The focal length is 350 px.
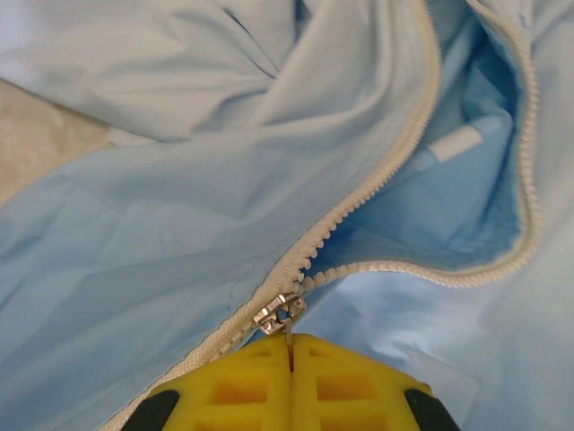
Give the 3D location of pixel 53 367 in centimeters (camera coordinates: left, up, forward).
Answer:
(13.6, -8.6, 20.3)

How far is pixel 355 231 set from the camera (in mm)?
175

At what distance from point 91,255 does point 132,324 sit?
0.05 metres

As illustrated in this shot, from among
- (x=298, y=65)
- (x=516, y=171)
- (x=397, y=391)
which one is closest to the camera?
(x=397, y=391)

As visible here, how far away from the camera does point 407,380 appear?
67mm

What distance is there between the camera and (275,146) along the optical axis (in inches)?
7.20

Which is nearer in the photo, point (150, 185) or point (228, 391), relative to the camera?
point (228, 391)

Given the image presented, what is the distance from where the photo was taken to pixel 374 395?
65 millimetres

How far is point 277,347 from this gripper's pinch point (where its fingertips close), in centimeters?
1.4

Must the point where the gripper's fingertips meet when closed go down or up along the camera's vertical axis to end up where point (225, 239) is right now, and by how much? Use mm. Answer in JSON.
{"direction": "up", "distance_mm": 25}

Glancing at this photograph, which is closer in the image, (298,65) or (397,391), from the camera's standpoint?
(397,391)

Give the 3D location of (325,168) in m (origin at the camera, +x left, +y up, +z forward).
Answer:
(-0.019, 0.026, 0.179)

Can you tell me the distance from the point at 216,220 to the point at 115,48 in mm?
118

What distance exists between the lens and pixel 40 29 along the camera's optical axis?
213mm

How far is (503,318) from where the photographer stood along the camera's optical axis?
0.541 ft

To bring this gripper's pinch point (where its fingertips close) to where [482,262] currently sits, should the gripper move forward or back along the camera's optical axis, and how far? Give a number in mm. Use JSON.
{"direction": "forward", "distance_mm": 61}

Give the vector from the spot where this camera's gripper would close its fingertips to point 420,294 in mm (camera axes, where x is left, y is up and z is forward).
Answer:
(-65, -2, 79)

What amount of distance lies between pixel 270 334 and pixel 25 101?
306 mm

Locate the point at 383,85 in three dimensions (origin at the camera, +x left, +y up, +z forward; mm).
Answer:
(-47, 65, 171)

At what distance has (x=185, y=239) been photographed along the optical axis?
0.646 feet

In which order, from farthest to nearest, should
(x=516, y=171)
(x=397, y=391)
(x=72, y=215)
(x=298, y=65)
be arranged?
(x=72, y=215) → (x=298, y=65) → (x=516, y=171) → (x=397, y=391)

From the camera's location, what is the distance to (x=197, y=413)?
0.189 ft

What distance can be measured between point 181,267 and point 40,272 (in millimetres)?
94

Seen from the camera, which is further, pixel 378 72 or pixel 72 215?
pixel 72 215

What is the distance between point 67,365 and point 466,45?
0.28 meters

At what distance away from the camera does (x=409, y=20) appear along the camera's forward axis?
0.554ft

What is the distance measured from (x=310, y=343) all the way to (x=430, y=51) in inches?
5.85
